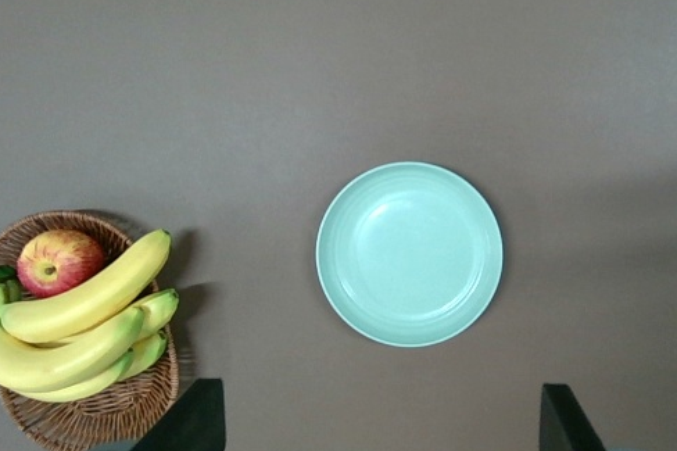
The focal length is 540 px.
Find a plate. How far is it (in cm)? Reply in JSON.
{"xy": [408, 251], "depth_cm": 59.0}
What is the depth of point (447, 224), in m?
0.584
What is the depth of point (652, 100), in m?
0.574
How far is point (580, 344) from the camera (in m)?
0.598
